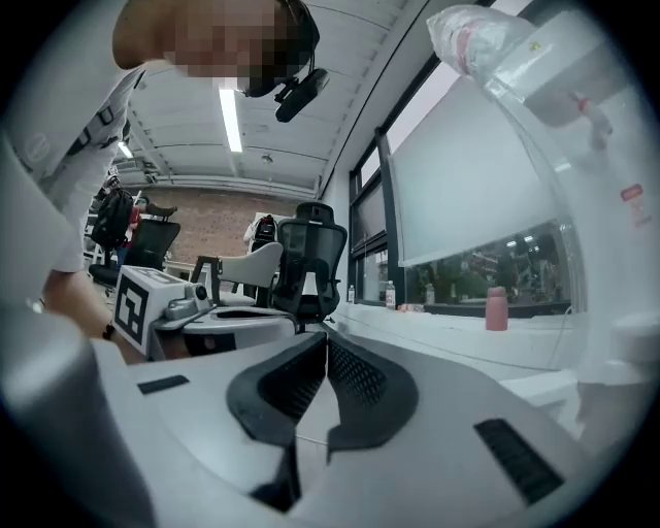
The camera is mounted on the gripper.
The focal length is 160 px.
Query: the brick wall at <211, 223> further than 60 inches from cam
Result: Yes
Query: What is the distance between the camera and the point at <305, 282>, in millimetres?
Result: Around 1037 millimetres
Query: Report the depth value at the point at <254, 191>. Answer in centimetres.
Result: Around 320.3 centimetres
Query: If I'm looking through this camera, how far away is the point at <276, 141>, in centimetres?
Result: Around 233.4 centimetres
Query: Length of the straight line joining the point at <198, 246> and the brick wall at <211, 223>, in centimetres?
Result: Around 58.9 centimetres
